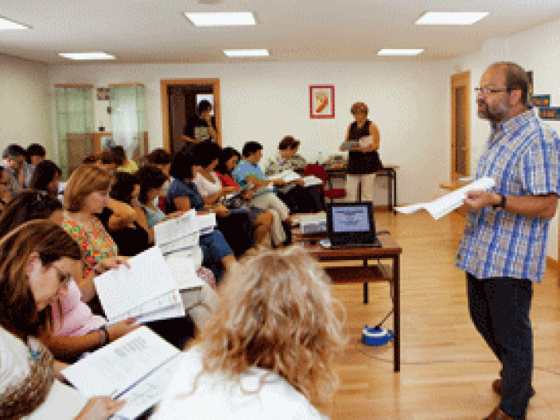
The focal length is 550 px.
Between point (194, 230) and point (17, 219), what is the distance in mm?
1126

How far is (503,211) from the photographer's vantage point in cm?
237

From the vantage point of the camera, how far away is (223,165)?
5.92 m

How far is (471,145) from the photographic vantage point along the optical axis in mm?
8137

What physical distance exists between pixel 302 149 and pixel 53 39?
14.4ft

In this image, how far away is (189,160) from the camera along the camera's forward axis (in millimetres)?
4237

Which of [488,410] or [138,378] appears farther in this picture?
[488,410]

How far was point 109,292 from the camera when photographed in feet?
7.21

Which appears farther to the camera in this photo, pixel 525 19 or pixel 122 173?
pixel 525 19

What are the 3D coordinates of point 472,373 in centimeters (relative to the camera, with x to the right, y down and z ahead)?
(109, 92, 310)

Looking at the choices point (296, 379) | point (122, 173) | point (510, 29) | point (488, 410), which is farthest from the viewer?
point (510, 29)

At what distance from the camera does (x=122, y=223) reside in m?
3.21

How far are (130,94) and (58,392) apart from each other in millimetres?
8005

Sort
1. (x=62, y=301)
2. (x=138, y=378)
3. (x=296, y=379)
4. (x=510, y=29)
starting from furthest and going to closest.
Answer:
(x=510, y=29) → (x=62, y=301) → (x=138, y=378) → (x=296, y=379)

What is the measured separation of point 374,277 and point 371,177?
4772mm

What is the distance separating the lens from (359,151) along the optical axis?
7.69 meters

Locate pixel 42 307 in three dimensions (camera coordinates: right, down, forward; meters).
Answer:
(-0.64, 0.26, 1.48)

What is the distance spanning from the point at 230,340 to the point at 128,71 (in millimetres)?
8905

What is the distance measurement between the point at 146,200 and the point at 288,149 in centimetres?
399

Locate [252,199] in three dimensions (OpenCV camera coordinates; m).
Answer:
(-0.30, -0.12, 5.90)

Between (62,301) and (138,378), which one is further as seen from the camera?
(62,301)

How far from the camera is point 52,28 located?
5.72 meters

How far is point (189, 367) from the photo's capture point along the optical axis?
1044 mm
